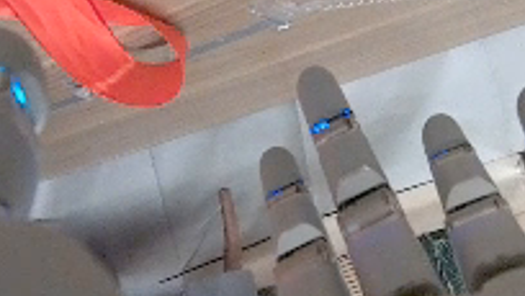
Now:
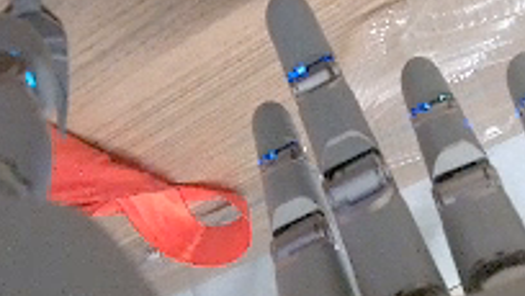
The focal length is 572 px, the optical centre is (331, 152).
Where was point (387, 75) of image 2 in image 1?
out of view
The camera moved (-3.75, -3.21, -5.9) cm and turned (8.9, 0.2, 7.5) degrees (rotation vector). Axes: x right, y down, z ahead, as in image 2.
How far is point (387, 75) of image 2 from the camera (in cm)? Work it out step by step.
Match in image 1: out of view, so can't triangulate
Depth by eye ≈ 33.2 cm
